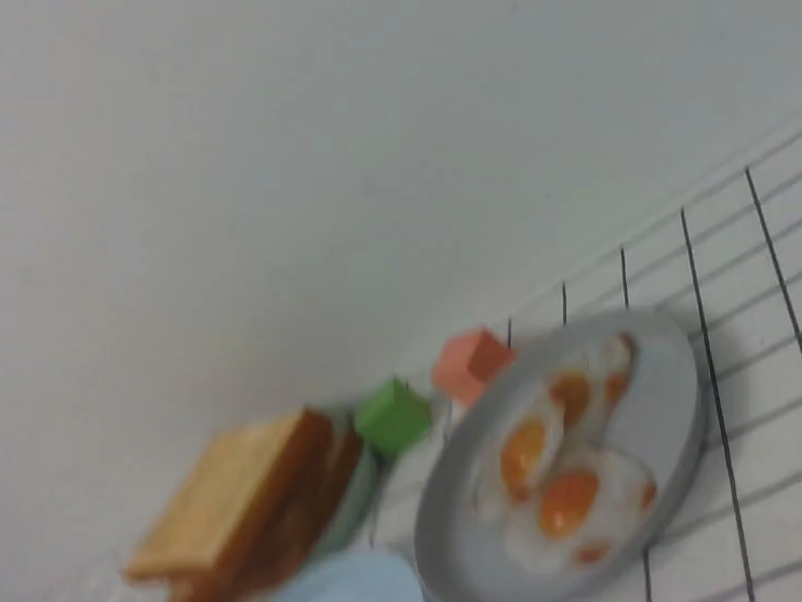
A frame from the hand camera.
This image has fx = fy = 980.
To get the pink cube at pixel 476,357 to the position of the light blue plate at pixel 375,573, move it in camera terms 5.3 centimetres to the left, 11.5 centimetres down and 4.9 centimetres back.
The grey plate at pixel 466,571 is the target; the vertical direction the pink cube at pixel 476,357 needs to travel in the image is down.
